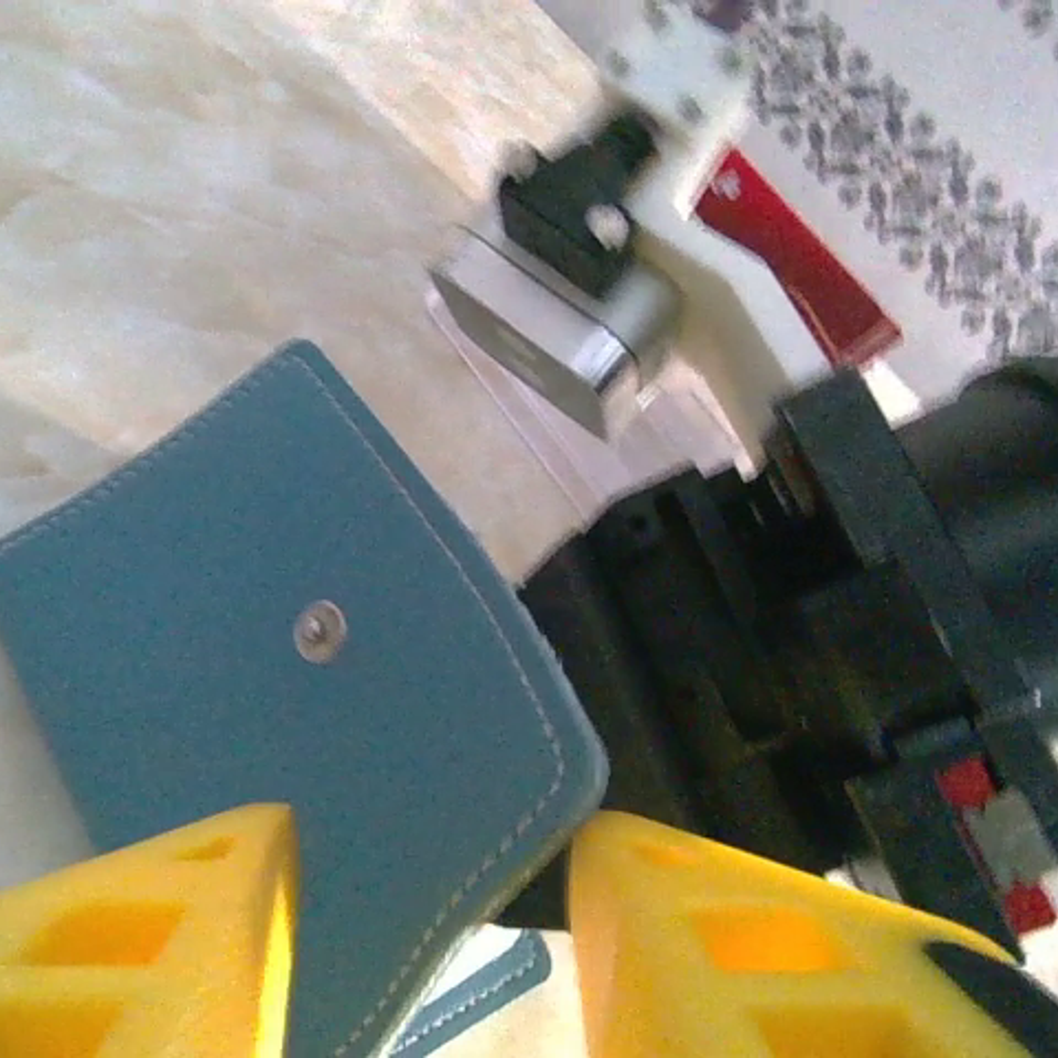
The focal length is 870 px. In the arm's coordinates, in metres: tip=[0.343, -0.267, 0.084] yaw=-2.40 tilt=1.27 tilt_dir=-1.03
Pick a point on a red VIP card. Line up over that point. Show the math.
Red VIP card: at (741, 208)
Going straight down, the gripper lands at: (327, 923)
Gap right in the picture ≈ 0.120 m
Gap up in the picture ≈ 0.257 m
Picture right, in the arm's axes = (cos(yaw), sin(yaw)) = (cos(-2.40), sin(-2.40)) = (-0.737, -0.675)
Picture up, in the arm's axes = (-sin(yaw), cos(yaw)) = (0.675, -0.737)
Move = gap right × picture right + gap up × picture up = 0.120 × (-0.737, -0.675) + 0.257 × (0.675, -0.737) = (0.085, -0.270) m
New position = tip + move = (0.343, -0.267) + (0.085, -0.270) = (0.428, -0.537) m
Length of the move = √(0.085² + (-0.270)²) = 0.283 m
Lined up before the move (within 0.02 m)? 0.283 ≥ 0.02, so no
